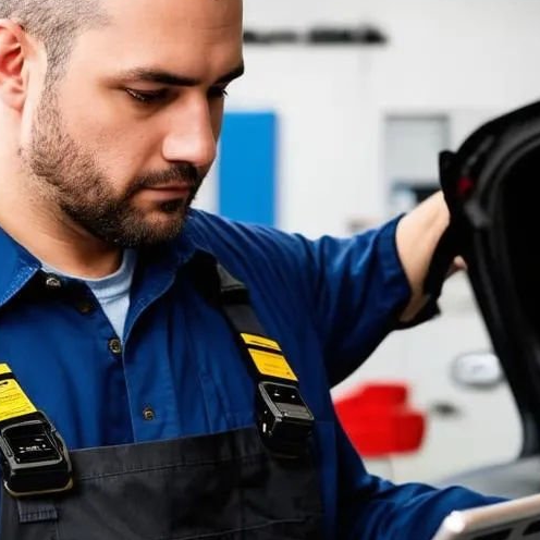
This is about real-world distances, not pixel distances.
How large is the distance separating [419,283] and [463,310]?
24.8 ft

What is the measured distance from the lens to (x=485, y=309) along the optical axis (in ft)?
7.25

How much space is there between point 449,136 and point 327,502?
8482mm

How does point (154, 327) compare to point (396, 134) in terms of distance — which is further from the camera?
point (396, 134)

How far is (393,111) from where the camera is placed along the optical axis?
31.8 ft

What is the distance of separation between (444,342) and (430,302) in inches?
293

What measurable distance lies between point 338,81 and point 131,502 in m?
8.60

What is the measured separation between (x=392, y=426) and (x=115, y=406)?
13.8 feet

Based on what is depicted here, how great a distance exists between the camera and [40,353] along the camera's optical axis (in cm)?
128

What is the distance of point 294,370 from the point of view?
153 centimetres

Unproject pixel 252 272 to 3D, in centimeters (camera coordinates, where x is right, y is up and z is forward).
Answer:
(-2, 0, 163)

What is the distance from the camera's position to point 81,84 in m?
1.30

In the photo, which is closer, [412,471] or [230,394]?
[230,394]

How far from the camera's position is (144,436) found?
1296mm

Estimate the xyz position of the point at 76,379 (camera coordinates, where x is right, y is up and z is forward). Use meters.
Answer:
(-0.21, -0.12, 1.28)

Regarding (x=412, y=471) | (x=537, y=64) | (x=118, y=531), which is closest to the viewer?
(x=118, y=531)

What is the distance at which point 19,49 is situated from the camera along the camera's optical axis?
137cm

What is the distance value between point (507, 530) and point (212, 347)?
1.75ft

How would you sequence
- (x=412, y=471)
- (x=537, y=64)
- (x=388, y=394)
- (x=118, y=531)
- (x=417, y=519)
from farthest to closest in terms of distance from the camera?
(x=537, y=64) → (x=412, y=471) → (x=388, y=394) → (x=417, y=519) → (x=118, y=531)

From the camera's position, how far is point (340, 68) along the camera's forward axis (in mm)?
9644

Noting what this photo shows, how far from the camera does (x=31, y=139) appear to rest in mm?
1352

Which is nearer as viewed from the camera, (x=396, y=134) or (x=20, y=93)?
(x=20, y=93)

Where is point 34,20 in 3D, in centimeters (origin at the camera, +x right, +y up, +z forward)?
(-26, 28, 133)
